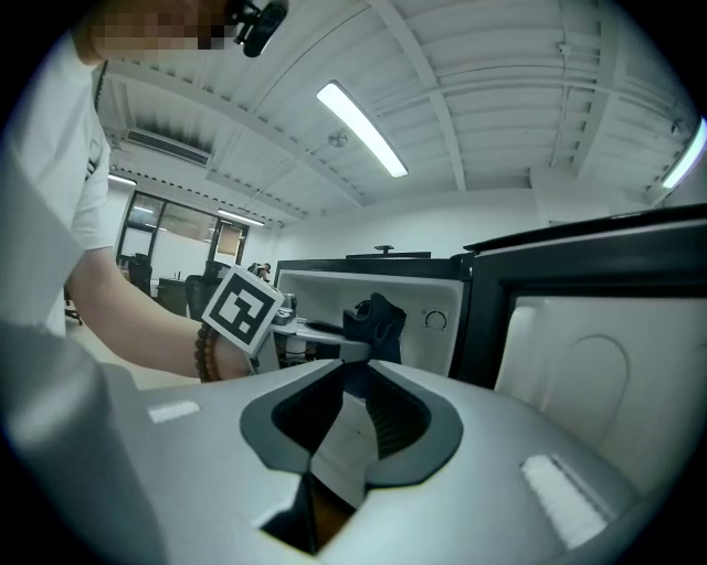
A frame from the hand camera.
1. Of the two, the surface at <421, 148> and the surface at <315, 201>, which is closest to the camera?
surface at <421, 148>
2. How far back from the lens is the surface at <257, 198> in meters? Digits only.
3.1
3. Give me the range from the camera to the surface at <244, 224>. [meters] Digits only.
3.9
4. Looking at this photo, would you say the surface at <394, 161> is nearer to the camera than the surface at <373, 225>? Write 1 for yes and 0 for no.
1
